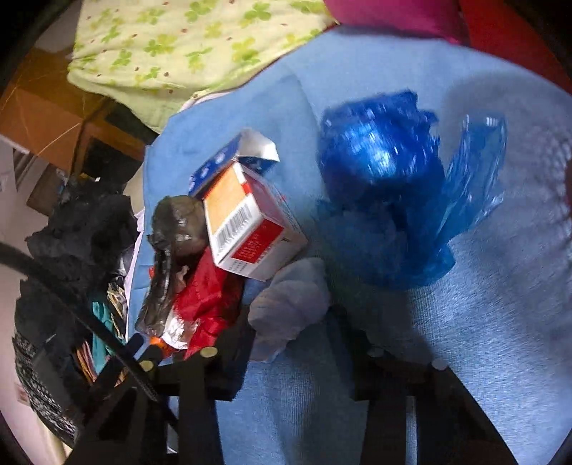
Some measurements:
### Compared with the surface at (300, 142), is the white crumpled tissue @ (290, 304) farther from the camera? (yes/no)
no

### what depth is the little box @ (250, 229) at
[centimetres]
12.1 centimetres

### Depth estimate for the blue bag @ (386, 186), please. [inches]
2.9 inches

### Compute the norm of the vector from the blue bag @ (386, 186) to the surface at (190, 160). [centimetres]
45.9 centimetres

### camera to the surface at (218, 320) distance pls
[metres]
0.141 metres

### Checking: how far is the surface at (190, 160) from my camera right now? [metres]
0.414 metres

